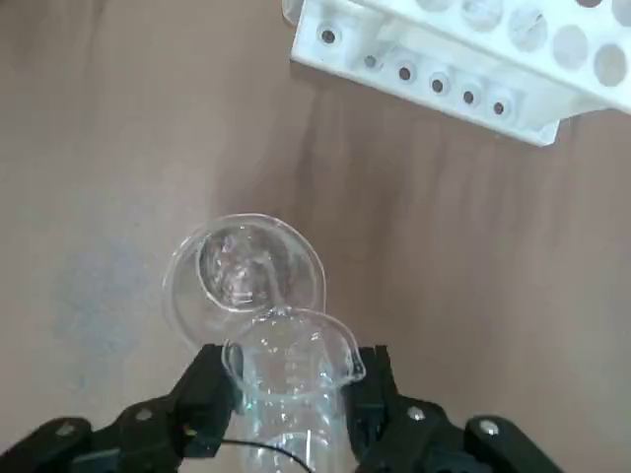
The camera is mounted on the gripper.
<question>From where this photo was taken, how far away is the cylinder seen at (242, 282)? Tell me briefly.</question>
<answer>That's 10.6 in.</answer>
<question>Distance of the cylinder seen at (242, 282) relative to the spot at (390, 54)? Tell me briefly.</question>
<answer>Roughly 7.7 in in a straight line.</answer>
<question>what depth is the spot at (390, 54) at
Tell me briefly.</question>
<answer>About 10.9 in.</answer>
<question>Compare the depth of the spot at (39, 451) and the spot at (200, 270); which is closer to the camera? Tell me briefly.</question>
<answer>The spot at (39, 451) sits closer.</answer>
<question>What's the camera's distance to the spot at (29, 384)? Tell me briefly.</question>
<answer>10.1 in or so.</answer>
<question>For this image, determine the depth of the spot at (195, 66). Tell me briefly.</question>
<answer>Maybe 10.2 in.</answer>
